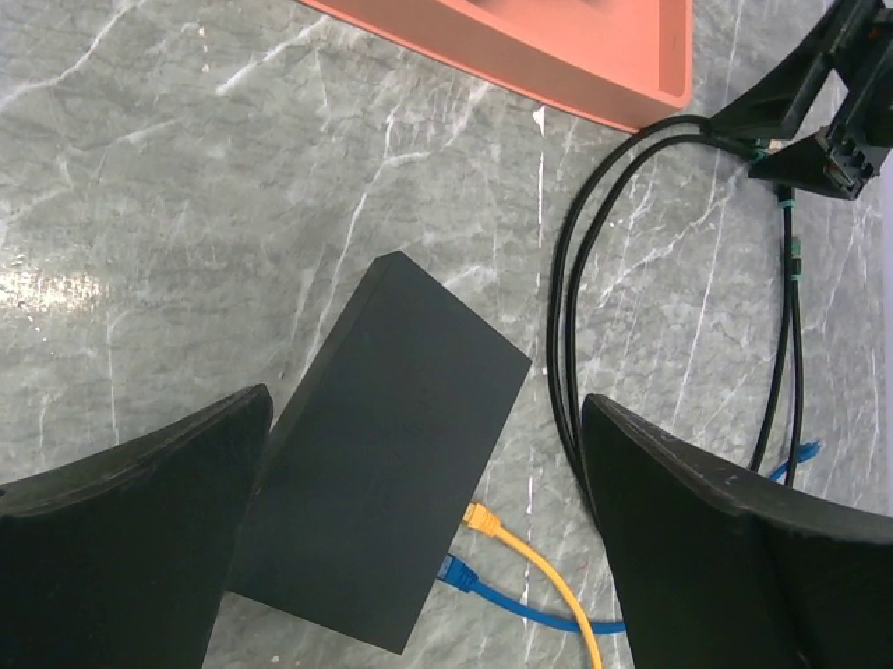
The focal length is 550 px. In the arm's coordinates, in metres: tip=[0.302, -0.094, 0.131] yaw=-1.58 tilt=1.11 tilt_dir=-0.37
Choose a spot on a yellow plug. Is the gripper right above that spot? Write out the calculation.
Yellow plug: at (479, 516)
Where the gripper would land: (297, 401)
Error right in the image ≈ 0.104 m
Error up in the image ≈ -0.059 m
Image right, in the arm's axes = (cos(yaw), sin(yaw)) = (cos(-1.58), sin(-1.58)) = (-0.009, -1.000)
Image up, in the arm's axes = (-sin(yaw), cos(yaw)) = (1.000, -0.009)
Move = error right * image right + error up * image up = 0.104 * (-0.009, -1.000) + (-0.059) * (1.000, -0.009) = (-0.060, -0.103) m
New position = tip + move = (0.302, -0.094) + (-0.060, -0.103) = (0.242, -0.197) m
Distance to move = sqrt((-0.060)^2 + (-0.103)^2) = 0.119 m
Lined up (within 0.02 m)? 0.119 >= 0.02, so no
